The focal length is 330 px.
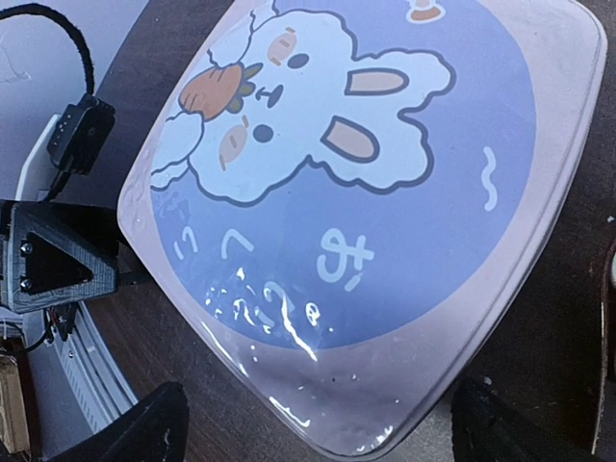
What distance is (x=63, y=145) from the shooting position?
16.4cm

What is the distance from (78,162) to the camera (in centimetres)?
18.2

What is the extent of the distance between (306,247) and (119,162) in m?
0.315

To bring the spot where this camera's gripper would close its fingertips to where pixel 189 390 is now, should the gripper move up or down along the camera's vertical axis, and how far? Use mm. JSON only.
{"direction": "down", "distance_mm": 62}

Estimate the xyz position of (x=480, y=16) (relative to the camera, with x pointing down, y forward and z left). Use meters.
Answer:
(-0.075, 0.088, -0.059)

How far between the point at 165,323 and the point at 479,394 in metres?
0.224

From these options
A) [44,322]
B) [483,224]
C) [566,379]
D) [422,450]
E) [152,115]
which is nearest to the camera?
[483,224]

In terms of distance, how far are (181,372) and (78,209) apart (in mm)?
142

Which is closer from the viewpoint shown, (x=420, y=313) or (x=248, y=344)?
(x=420, y=313)

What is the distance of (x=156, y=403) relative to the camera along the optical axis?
0.076 m

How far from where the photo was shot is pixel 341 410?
0.290 ft

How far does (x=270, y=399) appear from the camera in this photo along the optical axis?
10.0 cm

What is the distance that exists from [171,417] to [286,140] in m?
0.101

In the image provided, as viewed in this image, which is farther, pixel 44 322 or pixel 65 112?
pixel 44 322

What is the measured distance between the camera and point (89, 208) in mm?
207

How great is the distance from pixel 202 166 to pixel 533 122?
120 mm

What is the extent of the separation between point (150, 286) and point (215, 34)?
0.198 metres

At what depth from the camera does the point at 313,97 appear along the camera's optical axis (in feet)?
0.371

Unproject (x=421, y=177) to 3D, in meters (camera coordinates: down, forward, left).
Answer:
(-0.015, 0.089, -0.031)

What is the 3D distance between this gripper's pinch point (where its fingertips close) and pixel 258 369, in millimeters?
24

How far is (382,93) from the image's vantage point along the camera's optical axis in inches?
3.95

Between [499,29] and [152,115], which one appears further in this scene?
[152,115]

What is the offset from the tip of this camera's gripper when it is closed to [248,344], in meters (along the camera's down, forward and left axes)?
(-0.014, 0.016, 0.024)

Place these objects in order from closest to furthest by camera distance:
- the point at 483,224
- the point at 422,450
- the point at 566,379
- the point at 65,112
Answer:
the point at 483,224
the point at 566,379
the point at 422,450
the point at 65,112

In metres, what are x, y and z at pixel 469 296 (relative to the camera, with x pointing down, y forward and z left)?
(0.018, 0.079, -0.041)

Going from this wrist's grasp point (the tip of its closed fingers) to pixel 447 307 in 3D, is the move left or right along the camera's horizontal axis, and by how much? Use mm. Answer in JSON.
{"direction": "right", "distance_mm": 34}

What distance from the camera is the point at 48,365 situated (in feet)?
1.233
